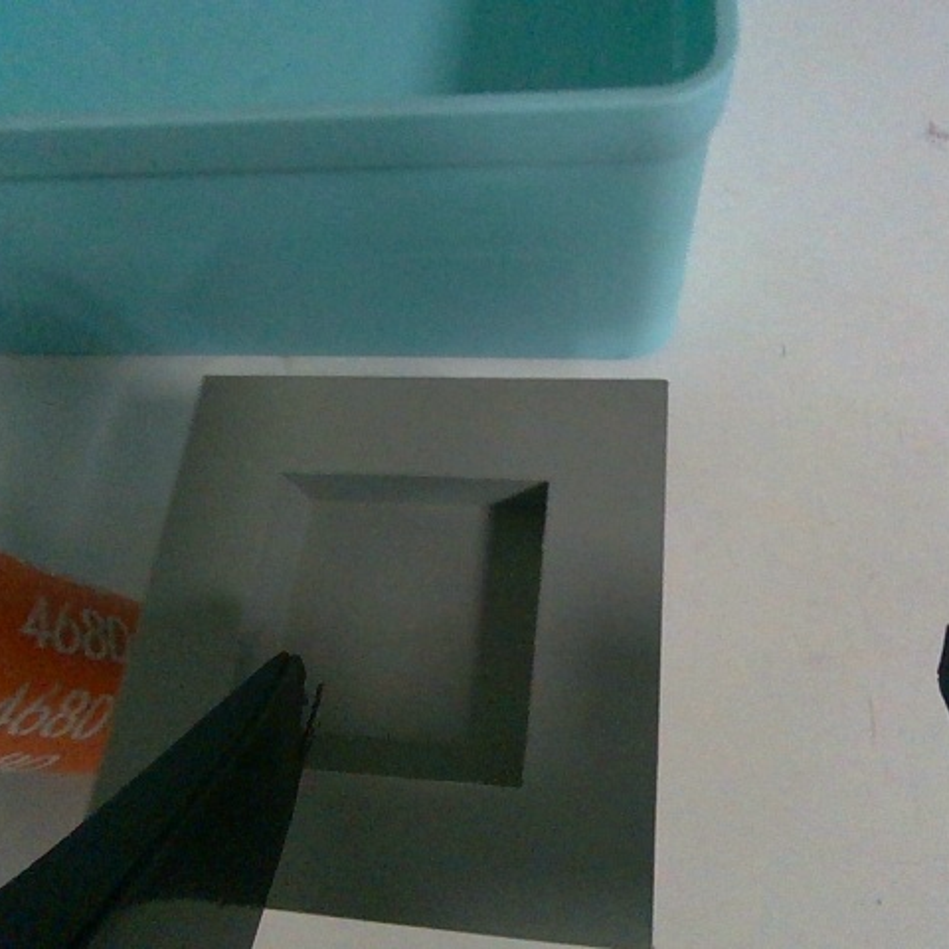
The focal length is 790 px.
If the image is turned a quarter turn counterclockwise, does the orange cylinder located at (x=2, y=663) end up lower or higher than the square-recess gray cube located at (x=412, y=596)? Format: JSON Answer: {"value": "lower"}
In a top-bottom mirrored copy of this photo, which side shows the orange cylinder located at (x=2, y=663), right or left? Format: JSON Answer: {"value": "left"}
